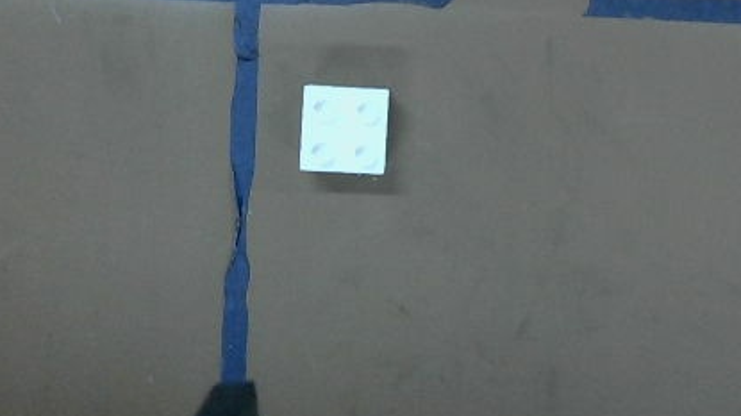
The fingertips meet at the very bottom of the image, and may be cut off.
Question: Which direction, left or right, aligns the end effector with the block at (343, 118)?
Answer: Left.

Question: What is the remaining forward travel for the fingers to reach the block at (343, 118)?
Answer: Approximately 15.5 cm.

